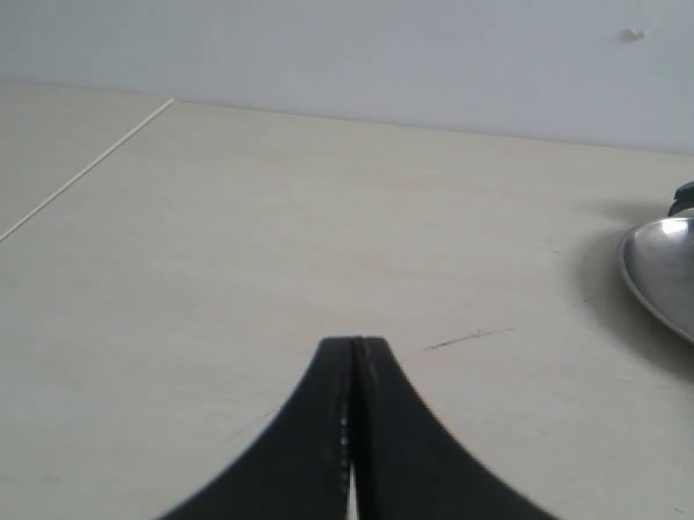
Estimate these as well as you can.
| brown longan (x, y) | Not in view. |
| d(the spot at pixel 658,185, the spot at pixel 147,231) (metres) | 0.486 |
| thin dark scratch (x, y) | 444,344 |
